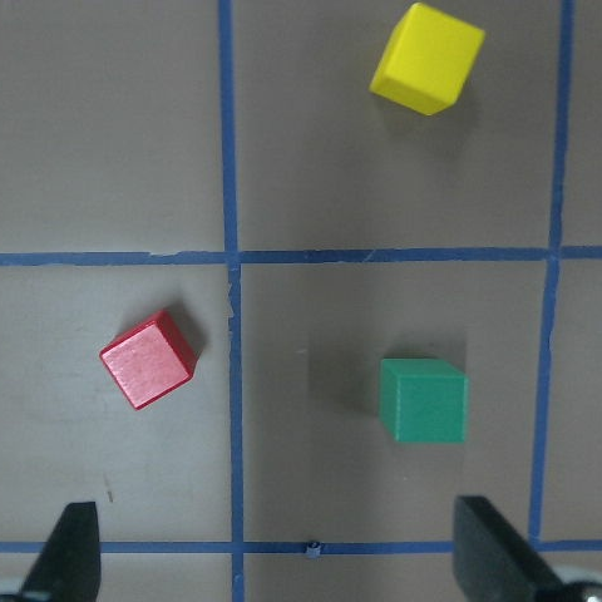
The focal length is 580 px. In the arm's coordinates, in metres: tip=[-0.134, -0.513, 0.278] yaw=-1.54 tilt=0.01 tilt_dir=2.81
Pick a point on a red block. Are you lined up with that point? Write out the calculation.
Red block: at (149, 360)
Going straight down, the gripper lands at: (247, 331)
Gap right in the image ≈ -0.068 m
Gap up in the image ≈ -0.010 m
Image right, in the arm's axes = (cos(yaw), sin(yaw)) = (cos(-1.54), sin(-1.54)) = (0.031, -1.000)
Image up, in the arm's axes = (-sin(yaw), cos(yaw)) = (1.000, 0.031)
Move = gap right × image right + gap up × image up = -0.068 × (0.031, -1.000) + (-0.010) × (1.000, 0.031) = (-0.012, 0.068) m
New position = tip + move = (-0.134, -0.513) + (-0.012, 0.068) = (-0.146, -0.445) m
Distance to move = √((-0.012)² + 0.068²) = 0.069 m
Lined up (within 0.02 m)? 0.069 ≥ 0.02, so no
